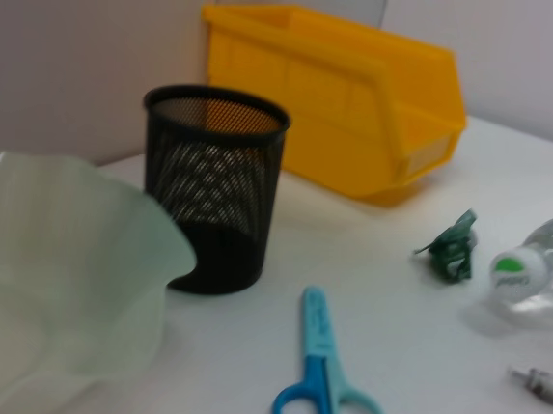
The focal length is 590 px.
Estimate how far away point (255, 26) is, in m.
0.49
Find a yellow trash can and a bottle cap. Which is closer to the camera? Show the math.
Yellow trash can: pixel (372, 96), depth ≈ 45.0 cm
Bottle cap: pixel (519, 270), depth ≈ 35.7 cm
Comparison: 35.7 < 45.0
Closer: bottle cap
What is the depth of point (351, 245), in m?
0.44
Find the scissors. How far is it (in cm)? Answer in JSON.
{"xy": [324, 386], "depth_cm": 29.1}
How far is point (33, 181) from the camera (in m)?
0.33
